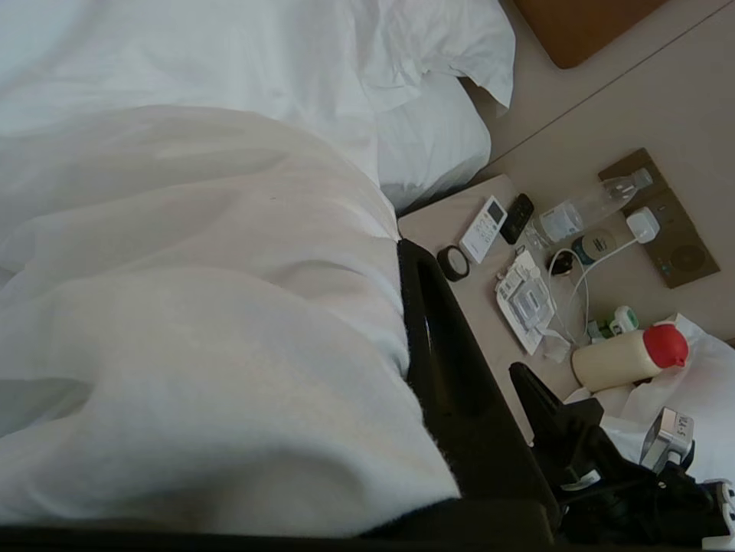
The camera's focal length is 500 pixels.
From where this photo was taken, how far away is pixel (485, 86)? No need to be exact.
I'd estimate 93 cm.
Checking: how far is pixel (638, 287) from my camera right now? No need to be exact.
Around 95 cm.
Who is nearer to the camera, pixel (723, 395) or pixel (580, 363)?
Pixel (723, 395), it seems.
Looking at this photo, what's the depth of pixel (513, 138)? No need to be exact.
101 cm from the camera.
